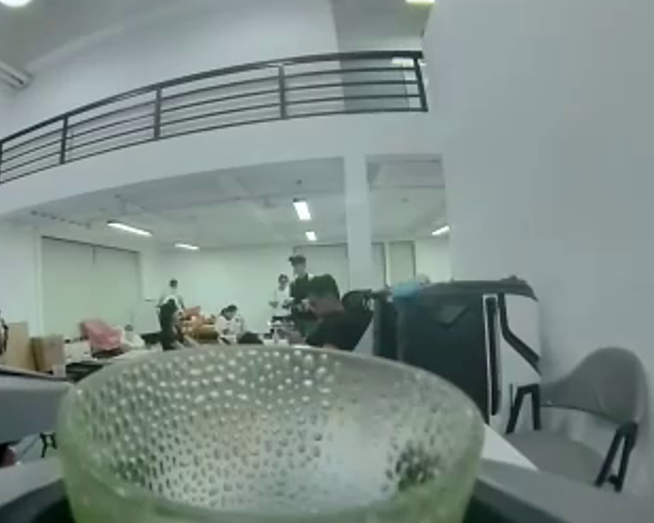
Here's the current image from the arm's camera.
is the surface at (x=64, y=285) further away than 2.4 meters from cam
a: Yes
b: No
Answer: a: Yes
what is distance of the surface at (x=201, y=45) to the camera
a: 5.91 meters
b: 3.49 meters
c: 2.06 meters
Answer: b: 3.49 meters
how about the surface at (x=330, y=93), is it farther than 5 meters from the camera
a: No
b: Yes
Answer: a: No
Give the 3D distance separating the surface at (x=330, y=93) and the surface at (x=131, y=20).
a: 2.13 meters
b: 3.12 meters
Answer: b: 3.12 meters
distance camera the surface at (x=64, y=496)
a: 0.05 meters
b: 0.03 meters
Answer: a: 0.05 meters
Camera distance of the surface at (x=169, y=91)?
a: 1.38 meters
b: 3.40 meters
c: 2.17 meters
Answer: b: 3.40 meters
